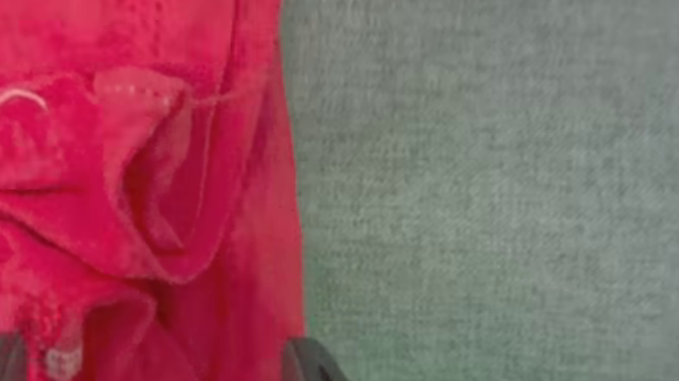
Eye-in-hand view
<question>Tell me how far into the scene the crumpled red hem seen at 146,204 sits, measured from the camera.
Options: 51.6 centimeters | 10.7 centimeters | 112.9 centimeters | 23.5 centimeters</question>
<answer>10.7 centimeters</answer>
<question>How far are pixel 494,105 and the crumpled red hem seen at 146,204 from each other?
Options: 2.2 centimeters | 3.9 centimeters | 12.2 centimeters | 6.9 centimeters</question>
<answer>6.9 centimeters</answer>
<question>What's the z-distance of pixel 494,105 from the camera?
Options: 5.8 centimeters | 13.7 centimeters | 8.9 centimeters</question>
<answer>13.7 centimeters</answer>
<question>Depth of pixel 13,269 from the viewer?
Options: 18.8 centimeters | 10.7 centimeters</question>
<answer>10.7 centimeters</answer>
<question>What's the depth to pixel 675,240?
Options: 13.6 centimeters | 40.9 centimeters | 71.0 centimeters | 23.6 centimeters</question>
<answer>13.6 centimeters</answer>
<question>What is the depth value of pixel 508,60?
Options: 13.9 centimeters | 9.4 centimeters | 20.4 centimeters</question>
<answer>13.9 centimeters</answer>
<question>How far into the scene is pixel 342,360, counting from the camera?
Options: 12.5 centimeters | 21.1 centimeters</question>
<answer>12.5 centimeters</answer>
